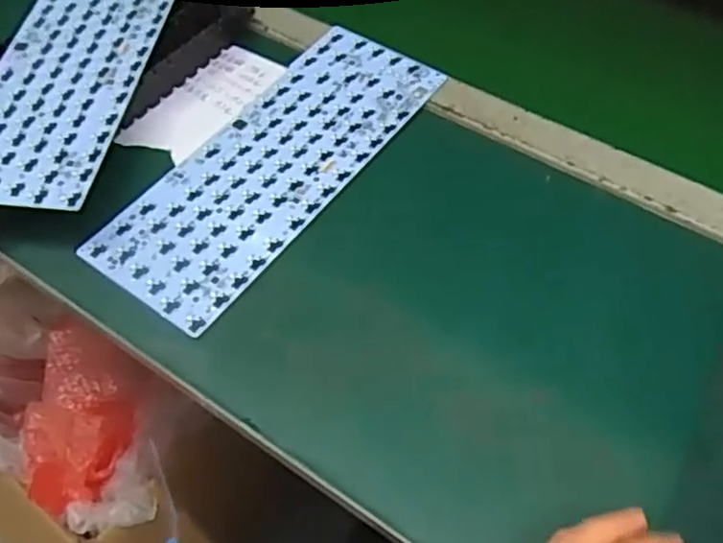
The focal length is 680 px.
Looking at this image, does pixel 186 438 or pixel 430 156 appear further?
pixel 186 438

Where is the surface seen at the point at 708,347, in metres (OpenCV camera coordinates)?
(0.232, 0.051, 0.454)

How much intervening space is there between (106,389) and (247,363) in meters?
0.482

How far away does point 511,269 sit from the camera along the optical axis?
51.3cm

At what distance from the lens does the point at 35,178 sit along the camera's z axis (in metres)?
0.485

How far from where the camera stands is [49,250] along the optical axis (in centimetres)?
49.2

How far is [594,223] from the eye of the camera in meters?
0.514

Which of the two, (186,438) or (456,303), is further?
(186,438)

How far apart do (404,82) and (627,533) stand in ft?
1.275

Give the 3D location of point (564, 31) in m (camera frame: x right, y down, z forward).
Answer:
(0.206, -0.244, 0.689)

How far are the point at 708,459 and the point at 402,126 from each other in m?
0.326

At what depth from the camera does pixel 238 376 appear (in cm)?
43.6

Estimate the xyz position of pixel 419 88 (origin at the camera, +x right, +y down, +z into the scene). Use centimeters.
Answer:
(4.9, -15.5, 57.6)

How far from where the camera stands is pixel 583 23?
0.686m

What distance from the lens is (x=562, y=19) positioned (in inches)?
26.98

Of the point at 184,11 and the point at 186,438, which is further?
the point at 186,438

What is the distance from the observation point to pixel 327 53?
60.7 cm

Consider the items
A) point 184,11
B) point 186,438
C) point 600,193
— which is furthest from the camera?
point 186,438

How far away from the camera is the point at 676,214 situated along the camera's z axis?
19.61 inches

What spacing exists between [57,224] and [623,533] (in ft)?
1.360

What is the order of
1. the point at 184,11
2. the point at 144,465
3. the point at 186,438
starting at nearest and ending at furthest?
the point at 184,11, the point at 144,465, the point at 186,438

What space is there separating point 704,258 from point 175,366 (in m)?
0.372

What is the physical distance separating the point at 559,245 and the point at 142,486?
0.528 meters
